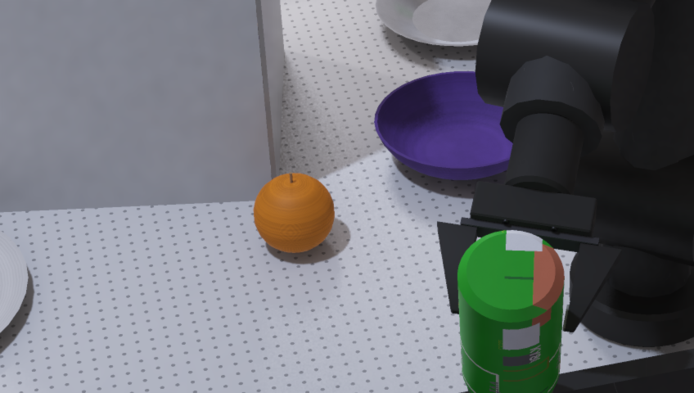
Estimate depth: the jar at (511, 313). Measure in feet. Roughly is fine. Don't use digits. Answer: four feet
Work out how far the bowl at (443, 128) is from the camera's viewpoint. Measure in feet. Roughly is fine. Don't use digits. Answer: six feet
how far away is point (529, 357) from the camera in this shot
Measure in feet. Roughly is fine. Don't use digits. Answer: four feet
